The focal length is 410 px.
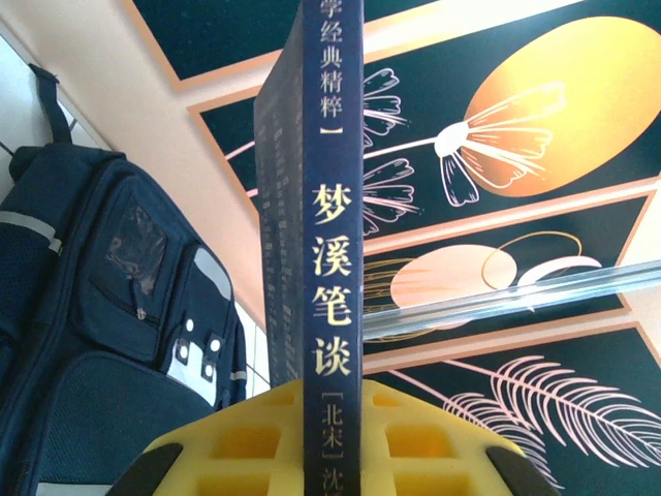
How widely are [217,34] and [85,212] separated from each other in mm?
226

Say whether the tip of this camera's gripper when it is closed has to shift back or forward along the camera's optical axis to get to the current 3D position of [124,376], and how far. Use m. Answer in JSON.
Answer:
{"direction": "forward", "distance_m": 0.252}

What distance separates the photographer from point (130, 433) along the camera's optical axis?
1.093 ft

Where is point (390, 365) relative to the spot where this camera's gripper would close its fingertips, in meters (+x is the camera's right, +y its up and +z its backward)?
(0.131, -0.210, -0.774)

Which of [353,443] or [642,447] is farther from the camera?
[642,447]

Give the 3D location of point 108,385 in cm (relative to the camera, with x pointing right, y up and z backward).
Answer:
(-17.7, -10.9, -32.6)

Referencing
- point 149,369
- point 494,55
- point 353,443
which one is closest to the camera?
point 353,443

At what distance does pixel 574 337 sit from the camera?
2.645ft

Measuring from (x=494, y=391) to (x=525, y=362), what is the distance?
8.7 cm

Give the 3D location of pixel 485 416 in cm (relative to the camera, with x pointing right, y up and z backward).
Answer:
(29.7, -31.4, -76.5)

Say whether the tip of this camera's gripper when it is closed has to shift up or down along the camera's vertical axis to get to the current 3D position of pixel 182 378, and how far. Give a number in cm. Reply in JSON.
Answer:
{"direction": "down", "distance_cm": 10.5}

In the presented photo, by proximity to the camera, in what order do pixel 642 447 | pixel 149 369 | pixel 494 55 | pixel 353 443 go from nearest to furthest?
pixel 353 443 < pixel 149 369 < pixel 494 55 < pixel 642 447

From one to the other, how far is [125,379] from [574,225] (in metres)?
0.72

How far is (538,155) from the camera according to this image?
57.9cm

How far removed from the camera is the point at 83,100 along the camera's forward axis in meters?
0.45

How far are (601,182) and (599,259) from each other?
23.3 cm

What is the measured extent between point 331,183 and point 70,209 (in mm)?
349

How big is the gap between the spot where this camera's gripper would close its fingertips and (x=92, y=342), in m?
0.31

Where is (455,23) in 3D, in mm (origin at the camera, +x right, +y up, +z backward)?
(136, 241, -431)

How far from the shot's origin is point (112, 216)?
14.80 inches

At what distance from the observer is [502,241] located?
73.1 cm

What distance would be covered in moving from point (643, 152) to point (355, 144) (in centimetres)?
69.9

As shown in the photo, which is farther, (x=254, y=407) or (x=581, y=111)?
(x=581, y=111)

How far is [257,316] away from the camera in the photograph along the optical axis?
2.748 feet

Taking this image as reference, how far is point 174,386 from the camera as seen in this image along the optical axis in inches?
16.08

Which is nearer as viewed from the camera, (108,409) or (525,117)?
(108,409)

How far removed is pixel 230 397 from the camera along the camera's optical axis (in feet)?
1.79
